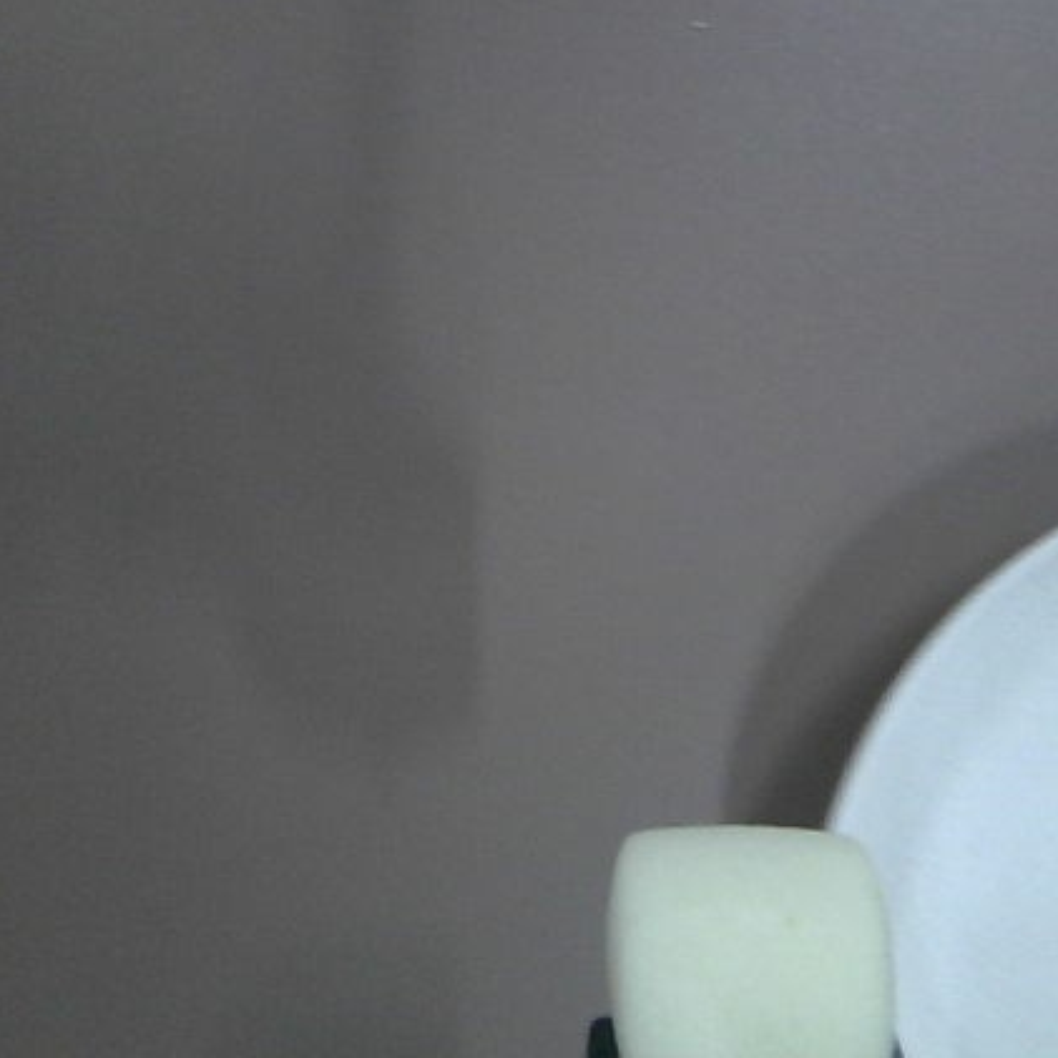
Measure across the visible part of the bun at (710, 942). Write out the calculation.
Real span ≈ 3.1 cm
Edges: (609, 942), (885, 942)
Span in the image = 885 - 609 = 276 px
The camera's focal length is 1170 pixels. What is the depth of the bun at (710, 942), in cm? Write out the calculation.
Depth = focal length × real span / span in the image = 1170 × 3.1 / 276 = 13.1 cm
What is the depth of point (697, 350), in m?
0.27
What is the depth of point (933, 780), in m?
0.28
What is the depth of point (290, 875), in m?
0.26
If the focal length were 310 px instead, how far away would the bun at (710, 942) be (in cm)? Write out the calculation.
Depth = focal length × real span / span in the image = 310 × 3.1 / 276 = 3.5 cm
